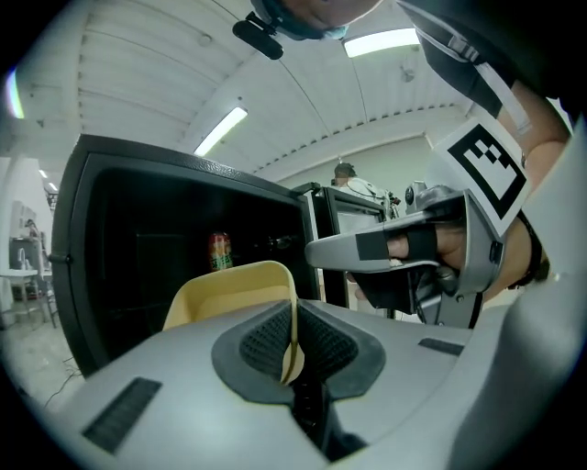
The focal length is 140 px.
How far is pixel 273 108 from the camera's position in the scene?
69.73 inches

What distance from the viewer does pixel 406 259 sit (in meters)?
0.070

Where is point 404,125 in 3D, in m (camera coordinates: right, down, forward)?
(2.195, -2.082, 1.851)

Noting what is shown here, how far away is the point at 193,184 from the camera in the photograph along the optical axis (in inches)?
5.63

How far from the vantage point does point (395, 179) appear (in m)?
2.254

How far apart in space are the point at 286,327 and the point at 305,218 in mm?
252

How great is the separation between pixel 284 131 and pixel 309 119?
1.733 ft

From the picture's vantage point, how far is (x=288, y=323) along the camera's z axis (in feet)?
0.298

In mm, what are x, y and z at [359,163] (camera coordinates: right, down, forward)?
(1402, -1432, 2595)

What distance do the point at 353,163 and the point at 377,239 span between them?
10.521 ft

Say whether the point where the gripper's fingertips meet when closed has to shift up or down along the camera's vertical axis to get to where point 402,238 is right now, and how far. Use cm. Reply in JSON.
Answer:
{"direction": "up", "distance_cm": 4.9}

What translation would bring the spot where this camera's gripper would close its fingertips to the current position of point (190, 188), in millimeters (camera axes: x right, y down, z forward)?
(-139, -108, 39)

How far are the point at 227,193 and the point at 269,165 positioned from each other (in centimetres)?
381.7

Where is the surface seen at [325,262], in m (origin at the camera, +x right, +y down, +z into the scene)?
(0.026, 0.025, 0.108)

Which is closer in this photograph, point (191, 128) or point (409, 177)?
point (191, 128)

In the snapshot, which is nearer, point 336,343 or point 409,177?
point 336,343

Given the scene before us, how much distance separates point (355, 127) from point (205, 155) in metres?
3.260

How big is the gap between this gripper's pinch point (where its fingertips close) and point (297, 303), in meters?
0.013

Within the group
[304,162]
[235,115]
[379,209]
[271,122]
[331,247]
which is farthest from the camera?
[304,162]

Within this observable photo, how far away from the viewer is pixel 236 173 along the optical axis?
188 mm

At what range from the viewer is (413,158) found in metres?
2.019

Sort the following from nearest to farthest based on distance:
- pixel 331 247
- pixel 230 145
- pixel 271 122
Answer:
pixel 331 247 < pixel 271 122 < pixel 230 145

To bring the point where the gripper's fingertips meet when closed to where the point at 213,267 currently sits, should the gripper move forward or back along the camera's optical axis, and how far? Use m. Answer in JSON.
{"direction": "forward", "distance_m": 0.198}

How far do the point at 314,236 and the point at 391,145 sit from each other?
3.217 metres

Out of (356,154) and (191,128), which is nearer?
(191,128)

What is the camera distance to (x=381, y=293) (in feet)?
0.321

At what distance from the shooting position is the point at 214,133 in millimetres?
2072
